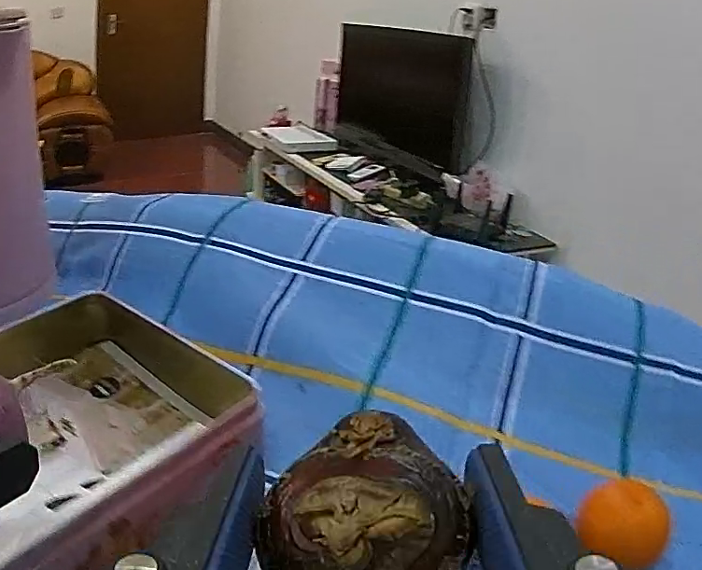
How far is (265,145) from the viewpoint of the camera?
241.0 centimetres

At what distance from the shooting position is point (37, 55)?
10.530 ft

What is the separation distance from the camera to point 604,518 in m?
0.223

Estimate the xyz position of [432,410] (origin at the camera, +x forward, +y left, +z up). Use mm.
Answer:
(312, -45, -70)

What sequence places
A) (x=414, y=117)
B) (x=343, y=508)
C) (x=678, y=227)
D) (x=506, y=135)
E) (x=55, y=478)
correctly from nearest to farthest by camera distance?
(x=343, y=508) → (x=55, y=478) → (x=678, y=227) → (x=506, y=135) → (x=414, y=117)

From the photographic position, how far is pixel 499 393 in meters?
0.324

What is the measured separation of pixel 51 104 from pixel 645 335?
3620 mm

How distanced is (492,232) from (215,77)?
3331mm

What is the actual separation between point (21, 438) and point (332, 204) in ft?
6.497

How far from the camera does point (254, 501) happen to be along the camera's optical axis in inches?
4.15

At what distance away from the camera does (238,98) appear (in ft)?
12.147

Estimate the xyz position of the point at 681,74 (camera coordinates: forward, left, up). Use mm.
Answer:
(1140, -786, 514)

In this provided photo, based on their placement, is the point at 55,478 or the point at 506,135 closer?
the point at 55,478

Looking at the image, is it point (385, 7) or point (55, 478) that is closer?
point (55, 478)

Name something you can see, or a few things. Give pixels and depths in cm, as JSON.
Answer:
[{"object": "brown scaly bulb", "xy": [364, 537], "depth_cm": 9.1}]

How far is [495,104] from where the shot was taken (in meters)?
1.712

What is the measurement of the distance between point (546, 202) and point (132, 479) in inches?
61.76

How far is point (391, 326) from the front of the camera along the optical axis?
0.357 meters
